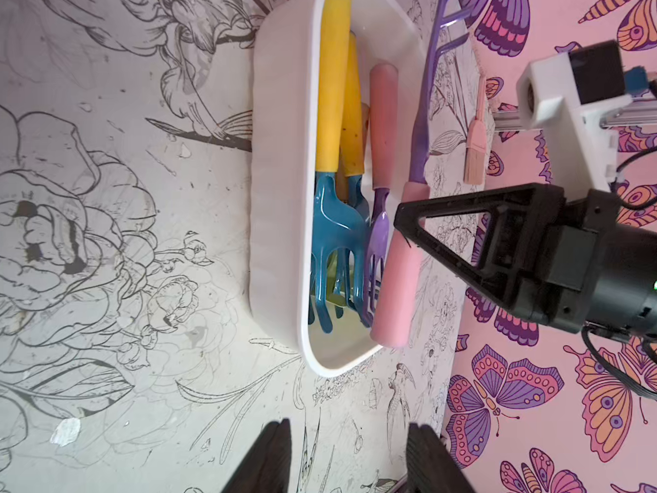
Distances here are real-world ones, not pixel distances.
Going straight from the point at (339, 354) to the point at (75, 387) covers 148 millimetres.
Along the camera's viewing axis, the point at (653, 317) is 142 millimetres out.
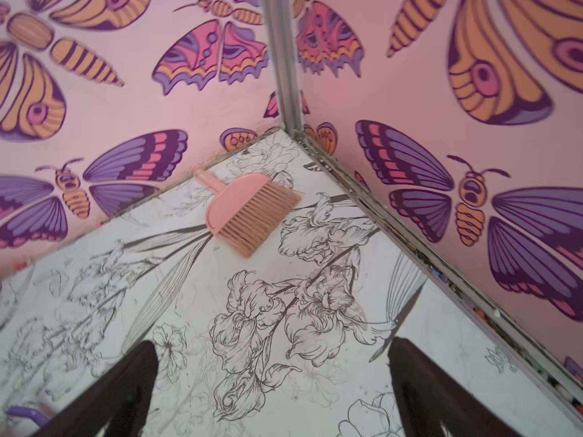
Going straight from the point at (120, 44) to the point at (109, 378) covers 369 millimetres.
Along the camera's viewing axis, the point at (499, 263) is 266 millimetres out.
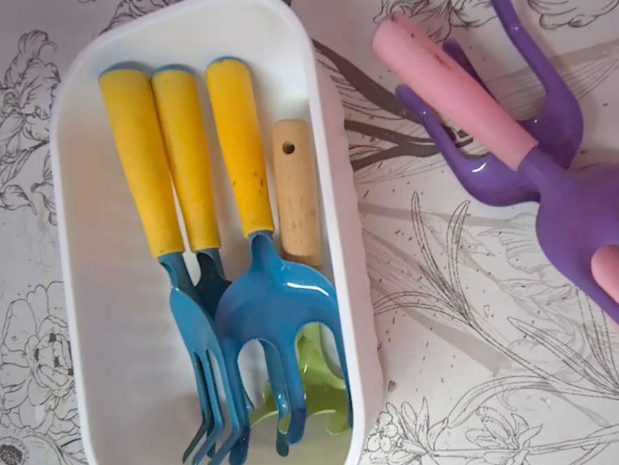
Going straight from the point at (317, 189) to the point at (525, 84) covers 130 millimetres.
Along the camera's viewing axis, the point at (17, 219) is 407 millimetres out.
